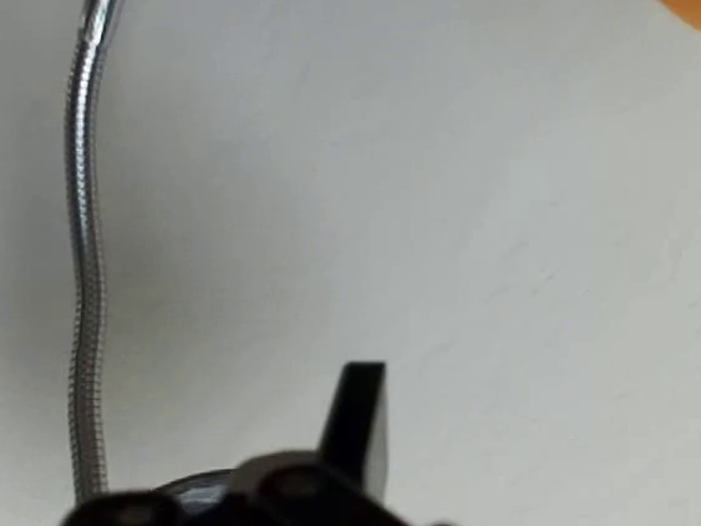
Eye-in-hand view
Looking at this photo, what's the depth of the wall near column 523, row 216, in mm? Number only. Answer: 420
Looking at this photo, what's the depth of point column 364, row 349, in mm? Number only. Answer: 441
Looking at this photo, what's the depth of point column 499, row 97, in mm? Number only. Answer: 415
Looking at this photo, what's the depth of point column 192, row 456, in mm? Number only. Answer: 461
